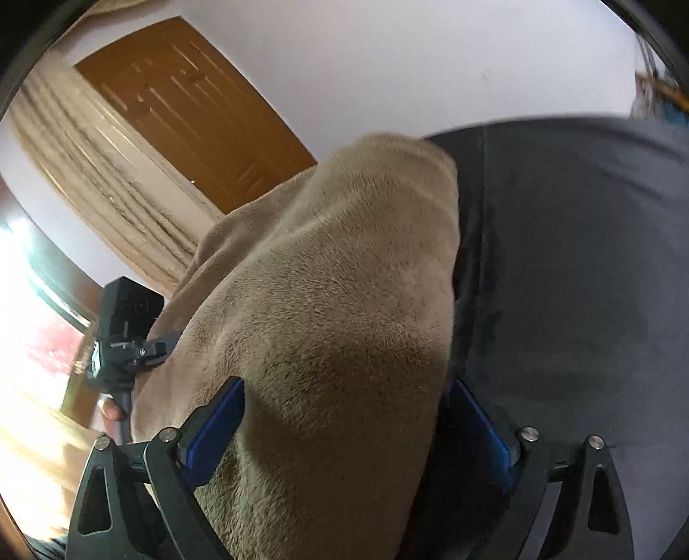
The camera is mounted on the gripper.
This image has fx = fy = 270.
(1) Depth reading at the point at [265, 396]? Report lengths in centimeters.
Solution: 9.6cm.
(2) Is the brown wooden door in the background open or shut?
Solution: shut
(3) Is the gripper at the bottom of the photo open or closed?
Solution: It is open
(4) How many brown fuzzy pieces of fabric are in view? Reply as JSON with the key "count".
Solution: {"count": 1}
